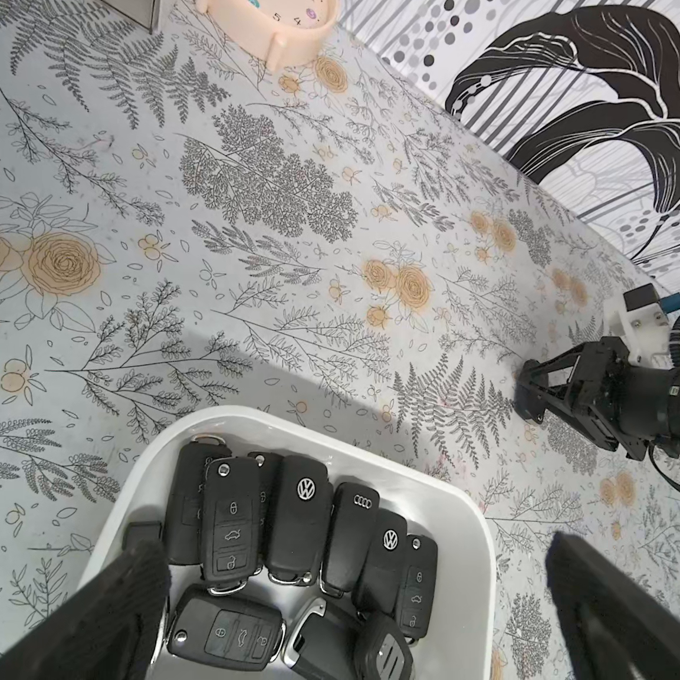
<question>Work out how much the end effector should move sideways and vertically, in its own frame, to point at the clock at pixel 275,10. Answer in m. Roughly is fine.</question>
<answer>left: 0.07; up: 0.17</answer>
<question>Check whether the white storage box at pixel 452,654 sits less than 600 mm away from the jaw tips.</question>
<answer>yes</answer>
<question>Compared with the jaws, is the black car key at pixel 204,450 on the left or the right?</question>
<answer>left</answer>
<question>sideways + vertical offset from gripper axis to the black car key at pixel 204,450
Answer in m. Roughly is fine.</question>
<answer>left: 0.09; down: 0.09</answer>
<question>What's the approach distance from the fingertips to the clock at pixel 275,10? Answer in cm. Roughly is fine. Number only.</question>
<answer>37</answer>
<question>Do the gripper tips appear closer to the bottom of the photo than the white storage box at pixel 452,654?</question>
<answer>no</answer>
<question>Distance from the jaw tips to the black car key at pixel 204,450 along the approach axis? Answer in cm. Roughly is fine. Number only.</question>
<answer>13</answer>
